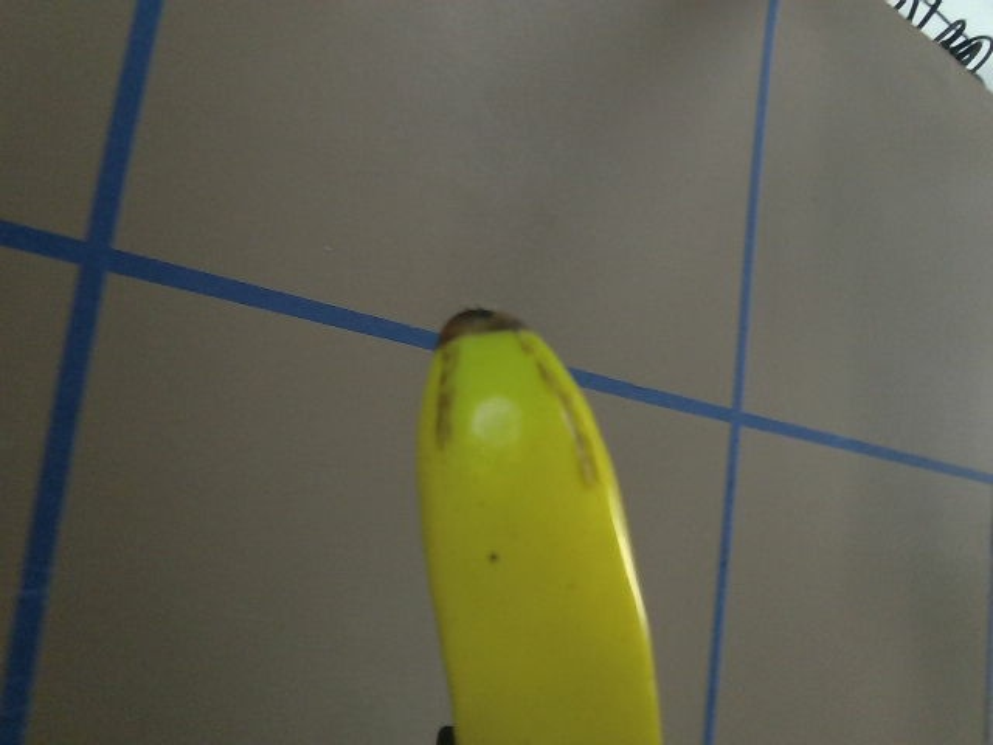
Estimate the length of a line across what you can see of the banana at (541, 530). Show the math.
Actual size ≈ 3.5 cm
Opposite edges: (426, 550), (625, 517)
Size in the image = √((625 - 426)² + (550 - 517)²) = 202 px
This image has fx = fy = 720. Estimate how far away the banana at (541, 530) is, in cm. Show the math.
Depth = focal length × actual size / size in the image = 720 × 3.5 / 202 = 12.5 cm
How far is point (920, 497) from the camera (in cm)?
63.5
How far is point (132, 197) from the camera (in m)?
0.31
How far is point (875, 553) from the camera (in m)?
0.59
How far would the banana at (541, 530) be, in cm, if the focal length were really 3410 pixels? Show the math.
Depth = focal length × actual size / size in the image = 3410 × 3.5 / 202 = 59.1 cm
